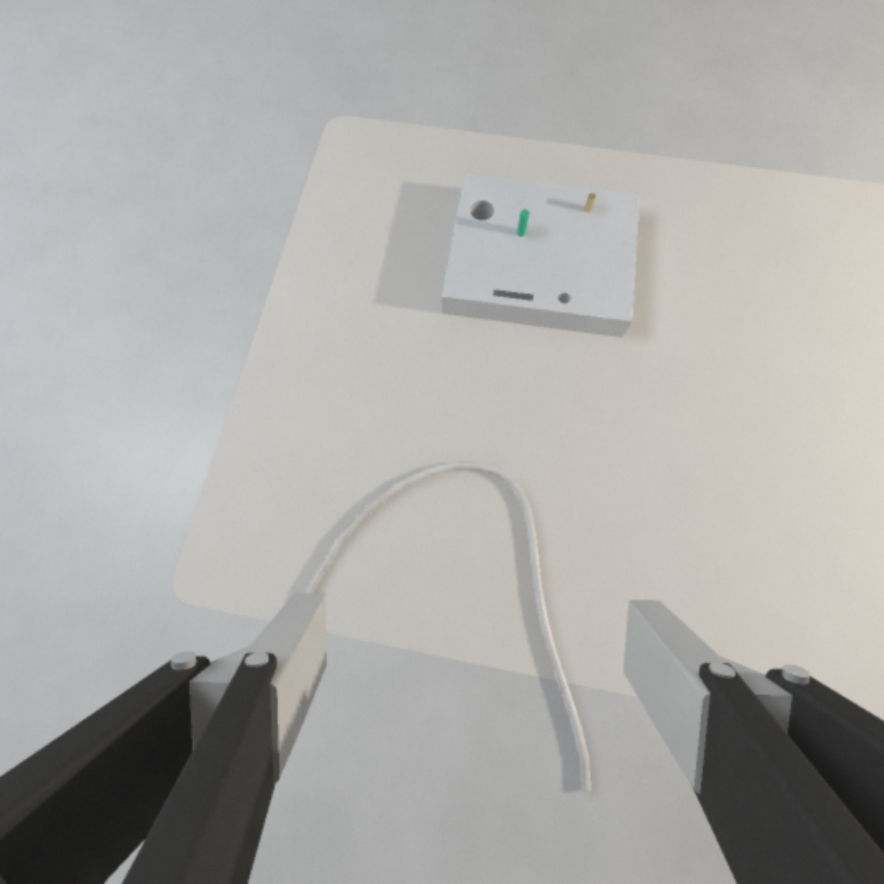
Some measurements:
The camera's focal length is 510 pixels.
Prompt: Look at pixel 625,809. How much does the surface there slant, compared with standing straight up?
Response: 90 degrees.

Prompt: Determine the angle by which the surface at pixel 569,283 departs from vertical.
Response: 90 degrees.

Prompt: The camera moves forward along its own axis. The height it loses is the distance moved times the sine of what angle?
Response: 72 degrees.

